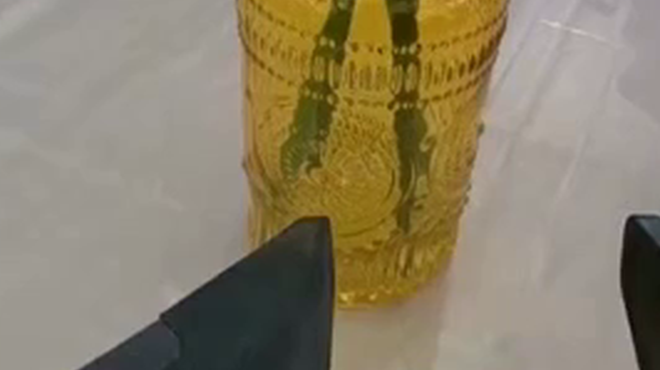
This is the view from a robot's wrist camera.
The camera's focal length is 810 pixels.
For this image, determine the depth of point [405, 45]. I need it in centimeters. I'd estimate 17.0 centimeters.
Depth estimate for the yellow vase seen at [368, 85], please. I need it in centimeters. 17.6 centimeters or so.
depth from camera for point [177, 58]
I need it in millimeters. Maybe 311 millimeters.
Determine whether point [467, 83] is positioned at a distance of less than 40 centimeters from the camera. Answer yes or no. Yes.
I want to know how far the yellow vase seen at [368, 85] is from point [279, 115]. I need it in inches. Best guess: 1.0 inches.
